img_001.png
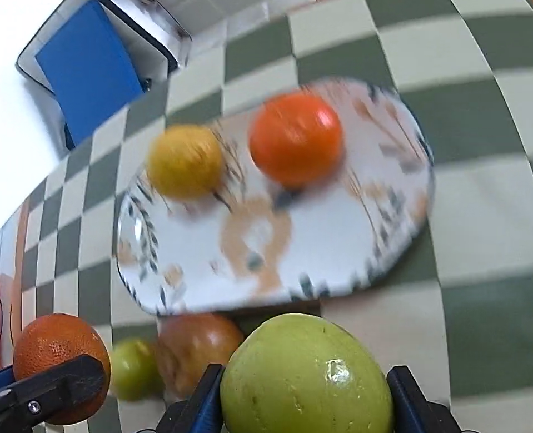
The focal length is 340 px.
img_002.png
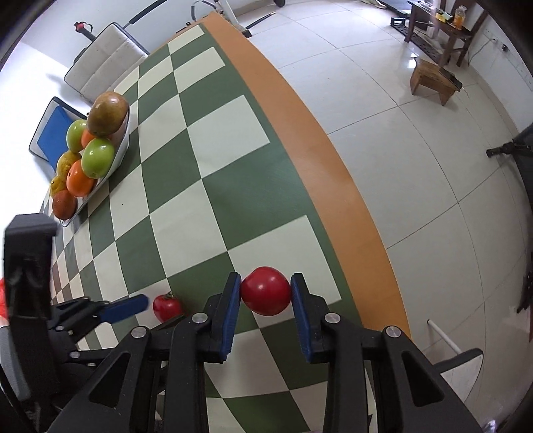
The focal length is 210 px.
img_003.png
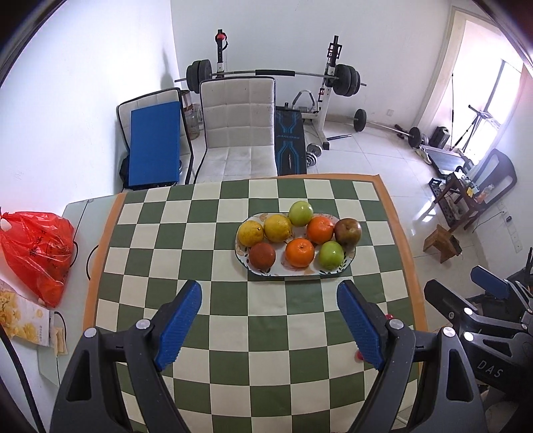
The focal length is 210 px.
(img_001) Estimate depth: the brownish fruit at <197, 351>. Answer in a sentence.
I'd say 20.1 cm.
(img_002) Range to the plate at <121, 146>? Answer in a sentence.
The depth is 20.9 cm.
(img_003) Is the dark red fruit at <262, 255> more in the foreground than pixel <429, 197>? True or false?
True.
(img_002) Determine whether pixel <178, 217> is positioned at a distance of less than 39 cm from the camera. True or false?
True.
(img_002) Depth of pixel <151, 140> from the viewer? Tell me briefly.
Depth: 22.4 cm.
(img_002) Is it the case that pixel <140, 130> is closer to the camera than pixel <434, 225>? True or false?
True.
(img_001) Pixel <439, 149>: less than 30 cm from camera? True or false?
True.
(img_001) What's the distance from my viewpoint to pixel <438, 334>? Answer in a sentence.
Pixel <438, 334> sits about 18.1 cm away.
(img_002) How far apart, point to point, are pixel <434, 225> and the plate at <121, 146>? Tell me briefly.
About 110.9 cm apart.
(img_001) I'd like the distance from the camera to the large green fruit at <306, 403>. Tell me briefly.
Roughly 8.3 cm from the viewpoint.
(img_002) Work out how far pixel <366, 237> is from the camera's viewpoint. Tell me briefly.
Around 15.0 cm.
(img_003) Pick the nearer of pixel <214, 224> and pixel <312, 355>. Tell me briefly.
Pixel <312, 355>, by the look of it.
